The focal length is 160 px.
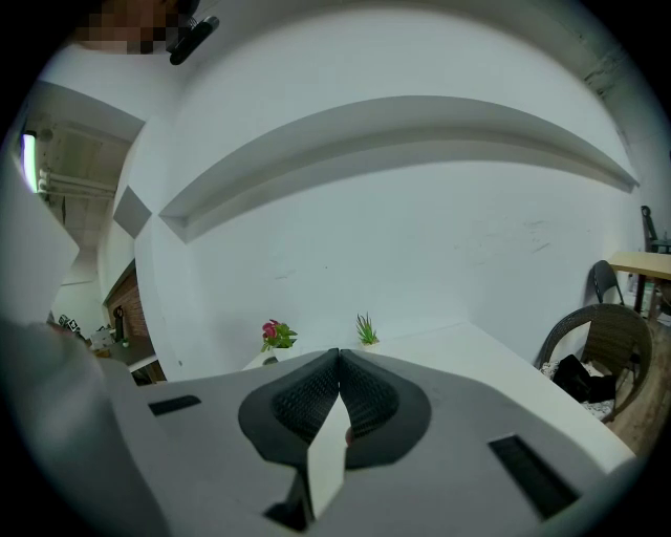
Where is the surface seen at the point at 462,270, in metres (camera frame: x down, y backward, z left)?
(0.001, -0.457, -0.421)

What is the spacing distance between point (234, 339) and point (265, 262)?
0.419 m

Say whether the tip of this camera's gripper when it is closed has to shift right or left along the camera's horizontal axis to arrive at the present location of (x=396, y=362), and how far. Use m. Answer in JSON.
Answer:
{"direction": "right", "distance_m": 0.042}

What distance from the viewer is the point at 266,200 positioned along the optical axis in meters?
0.559

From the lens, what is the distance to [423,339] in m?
0.460

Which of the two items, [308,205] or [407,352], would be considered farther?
[308,205]

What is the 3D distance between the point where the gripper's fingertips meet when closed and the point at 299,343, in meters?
0.539

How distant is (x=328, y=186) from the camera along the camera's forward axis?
1.691 ft

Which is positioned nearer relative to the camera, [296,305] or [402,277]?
[402,277]

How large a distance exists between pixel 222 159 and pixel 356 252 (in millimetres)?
581

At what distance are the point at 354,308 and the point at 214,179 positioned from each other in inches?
29.77

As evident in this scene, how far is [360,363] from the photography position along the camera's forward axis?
84 mm

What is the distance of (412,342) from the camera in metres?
0.459

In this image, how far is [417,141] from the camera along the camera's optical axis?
0.450 metres

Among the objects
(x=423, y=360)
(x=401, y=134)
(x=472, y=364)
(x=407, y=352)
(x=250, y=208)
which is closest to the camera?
(x=472, y=364)

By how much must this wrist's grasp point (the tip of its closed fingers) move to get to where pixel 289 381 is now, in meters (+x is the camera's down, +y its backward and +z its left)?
(0.001, 0.040, 0.017)

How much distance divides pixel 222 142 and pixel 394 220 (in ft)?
2.250

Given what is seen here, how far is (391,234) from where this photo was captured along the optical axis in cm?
49.2

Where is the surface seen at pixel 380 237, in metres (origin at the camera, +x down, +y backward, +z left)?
(-0.105, -0.498, -0.134)

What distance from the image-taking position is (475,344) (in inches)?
13.43

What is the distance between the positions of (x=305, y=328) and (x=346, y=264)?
28.2cm

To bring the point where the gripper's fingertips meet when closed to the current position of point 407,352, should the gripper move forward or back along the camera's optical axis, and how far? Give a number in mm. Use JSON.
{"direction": "forward", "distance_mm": 310}

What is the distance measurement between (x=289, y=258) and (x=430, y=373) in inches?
21.48

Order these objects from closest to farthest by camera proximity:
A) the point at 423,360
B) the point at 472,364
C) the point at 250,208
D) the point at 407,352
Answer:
the point at 472,364 < the point at 423,360 < the point at 407,352 < the point at 250,208

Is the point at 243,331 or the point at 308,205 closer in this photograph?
the point at 308,205

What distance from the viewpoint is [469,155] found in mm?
418

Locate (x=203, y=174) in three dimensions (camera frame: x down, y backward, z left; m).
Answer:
(-0.366, -0.444, 0.518)
